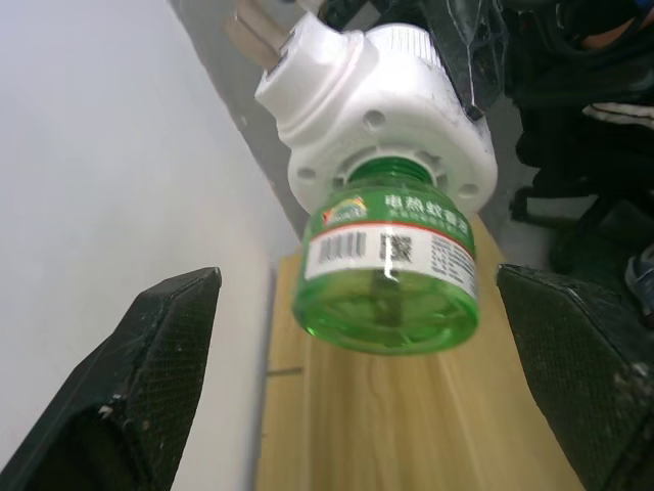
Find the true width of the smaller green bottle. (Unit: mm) About 40 millimetres.
